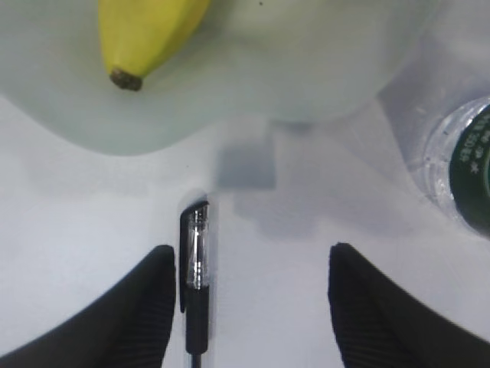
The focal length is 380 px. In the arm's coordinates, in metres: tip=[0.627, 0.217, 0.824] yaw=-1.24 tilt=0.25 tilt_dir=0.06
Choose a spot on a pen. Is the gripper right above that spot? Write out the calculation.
Pen: pixel (194, 220)
Spot straight below the gripper: (243, 226)
Offset right in the picture ≈ -0.022 m
Offset up in the picture ≈ 0.004 m
Picture right, in the arm's axes = (cos(yaw), sin(yaw)) = (cos(-1.24), sin(-1.24)) = (0.325, -0.946)
Picture up, in the arm's axes = (-sin(yaw), cos(yaw)) = (0.946, 0.325)
Move = offset right × picture right + offset up × picture up = -0.022 × (0.325, -0.946) + 0.004 × (0.946, 0.325) = (-0.003, 0.022) m
Target = tip + move = (0.627, 0.217) + (-0.003, 0.022) = (0.624, 0.239) m
Distance to move = √((-0.003)² + 0.022²) = 0.022 m
Lined up (within 0.02 m)? 0.022 ≥ 0.02, so no
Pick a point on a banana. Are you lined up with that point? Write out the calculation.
Banana: pixel (142, 32)
Spot straight below the gripper: (243, 226)
Offset right in the picture ≈ -0.034 m
Offset up in the picture ≈ 0.074 m
Picture right, in the arm's axes = (cos(yaw), sin(yaw)) = (cos(-1.24), sin(-1.24)) = (0.325, -0.946)
Picture up, in the arm's axes = (-sin(yaw), cos(yaw)) = (0.946, 0.325)
Move = offset right × picture right + offset up × picture up = -0.034 × (0.325, -0.946) + 0.074 × (0.946, 0.325) = (0.059, 0.056) m
Target = tip + move = (0.627, 0.217) + (0.059, 0.056) = (0.686, 0.273) m
Distance to move = √(0.059² + 0.056²) = 0.081 m
Lined up (within 0.02 m)? 0.081 ≥ 0.02, so no
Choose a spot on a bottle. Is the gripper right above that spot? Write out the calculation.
Bottle: pixel (453, 176)
Spot straight below the gripper: (243, 226)
Offset right in the picture ≈ 0.079 m
Offset up in the picture ≈ 0.027 m
Picture right, in the arm's axes = (cos(yaw), sin(yaw)) = (cos(-1.24), sin(-1.24)) = (0.325, -0.946)
Picture up, in the arm's axes = (-sin(yaw), cos(yaw)) = (0.946, 0.325)
Move = offset right × picture right + offset up × picture up = 0.079 × (0.325, -0.946) + 0.027 × (0.946, 0.325) = (0.051, -0.066) m
Target = tip + move = (0.627, 0.217) + (0.051, -0.066) = (0.678, 0.151) m
Distance to move = √(0.051² + (-0.066)²) = 0.083 m
Lined up (within 0.02 m)? 0.083 ≥ 0.02, so no
